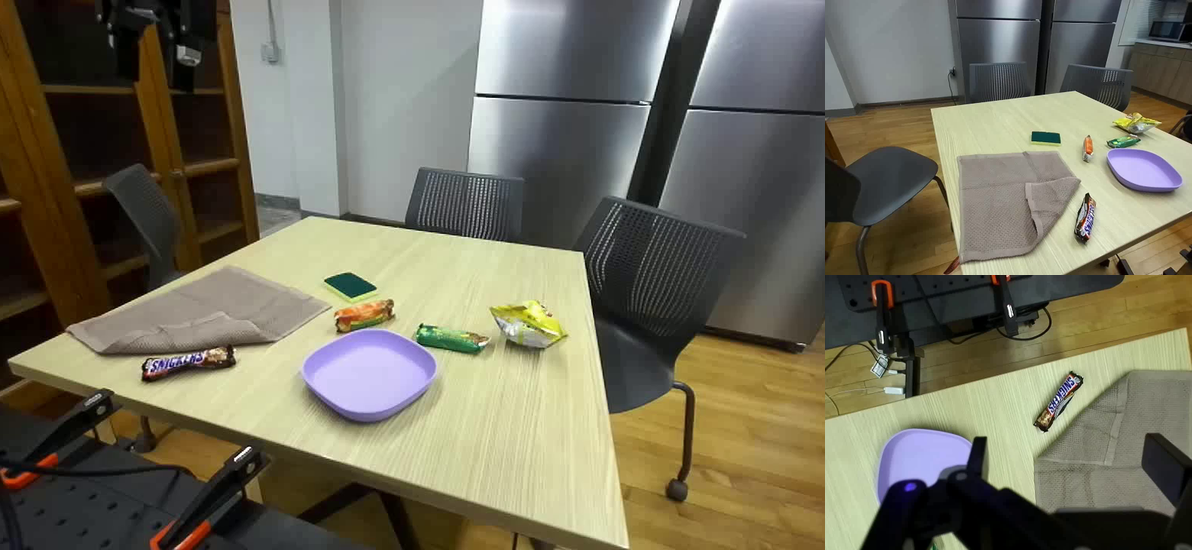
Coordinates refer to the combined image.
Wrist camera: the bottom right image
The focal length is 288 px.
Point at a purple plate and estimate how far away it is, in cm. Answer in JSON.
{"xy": [922, 457], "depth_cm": 55.3}
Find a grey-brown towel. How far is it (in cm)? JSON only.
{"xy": [1163, 405], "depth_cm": 58.3}
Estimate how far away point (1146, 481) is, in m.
0.60
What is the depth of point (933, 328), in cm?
116.3
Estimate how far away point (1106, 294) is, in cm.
126.8
